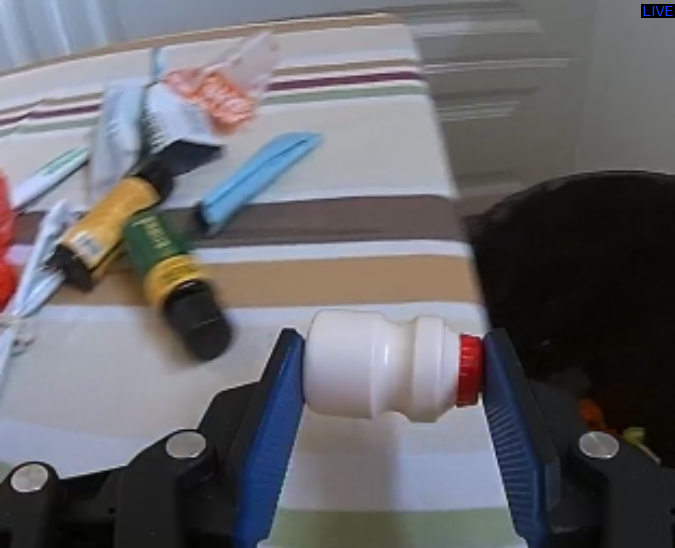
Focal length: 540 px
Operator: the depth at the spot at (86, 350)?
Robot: 19.2 centimetres.
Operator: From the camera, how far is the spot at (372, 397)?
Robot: 11.3 centimetres.
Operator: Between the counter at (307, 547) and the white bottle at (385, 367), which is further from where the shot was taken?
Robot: The counter.
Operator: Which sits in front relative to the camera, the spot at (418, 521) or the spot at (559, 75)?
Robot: The spot at (418, 521).
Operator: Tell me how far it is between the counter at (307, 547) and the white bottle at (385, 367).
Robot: 6.3 centimetres.
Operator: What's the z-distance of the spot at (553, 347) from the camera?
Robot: 41.1 centimetres.
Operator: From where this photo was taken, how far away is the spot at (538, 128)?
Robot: 84.2 centimetres.
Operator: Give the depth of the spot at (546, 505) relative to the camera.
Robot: 6.9 centimetres.
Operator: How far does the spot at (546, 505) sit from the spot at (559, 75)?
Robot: 84.5 centimetres.
